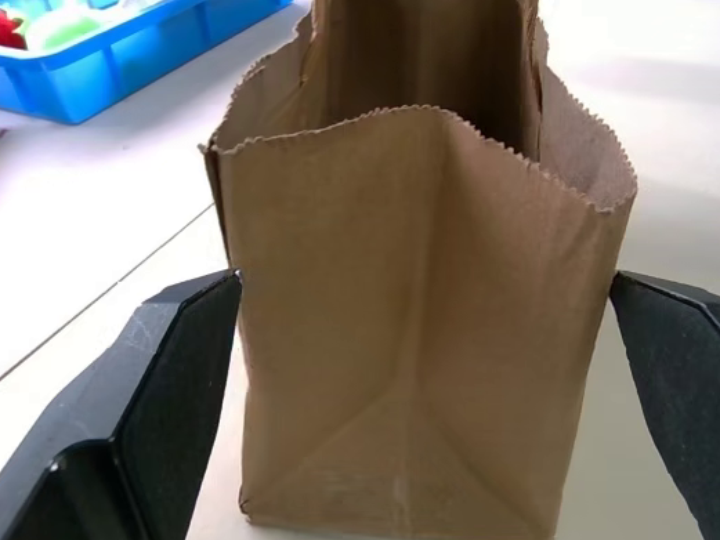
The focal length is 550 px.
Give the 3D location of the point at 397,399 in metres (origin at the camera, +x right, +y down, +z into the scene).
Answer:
(0.010, 0.035, 0.148)

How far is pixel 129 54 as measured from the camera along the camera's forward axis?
1.392 feet

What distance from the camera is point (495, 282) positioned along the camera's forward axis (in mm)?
108

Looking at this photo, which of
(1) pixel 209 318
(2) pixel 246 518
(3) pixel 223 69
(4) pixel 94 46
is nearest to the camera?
(1) pixel 209 318

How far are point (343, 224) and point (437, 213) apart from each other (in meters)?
0.020

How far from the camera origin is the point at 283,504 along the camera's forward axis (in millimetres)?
166

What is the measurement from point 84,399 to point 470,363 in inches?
3.28

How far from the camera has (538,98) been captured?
0.435ft

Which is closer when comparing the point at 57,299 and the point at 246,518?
the point at 246,518

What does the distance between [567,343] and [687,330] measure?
0.089 feet

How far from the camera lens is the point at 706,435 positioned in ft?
0.238

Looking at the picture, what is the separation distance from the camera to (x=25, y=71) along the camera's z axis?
1.230 feet

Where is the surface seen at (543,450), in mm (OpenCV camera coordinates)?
(42, 42, 124)

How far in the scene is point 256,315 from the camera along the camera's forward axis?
0.377 ft

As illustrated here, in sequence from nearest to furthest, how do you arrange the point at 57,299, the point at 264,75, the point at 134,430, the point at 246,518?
the point at 134,430 → the point at 264,75 → the point at 246,518 → the point at 57,299

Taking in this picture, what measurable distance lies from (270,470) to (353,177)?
0.095 m

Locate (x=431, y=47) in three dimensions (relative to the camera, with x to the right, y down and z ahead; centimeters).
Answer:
(2.8, -8.7, 20.9)

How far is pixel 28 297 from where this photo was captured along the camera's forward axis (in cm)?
26.8

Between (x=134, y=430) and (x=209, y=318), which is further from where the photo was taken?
(x=209, y=318)

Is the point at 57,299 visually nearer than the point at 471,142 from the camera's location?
No

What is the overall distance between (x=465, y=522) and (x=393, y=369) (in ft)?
0.170

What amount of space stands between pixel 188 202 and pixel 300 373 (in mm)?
220

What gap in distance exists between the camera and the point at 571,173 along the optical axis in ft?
0.354
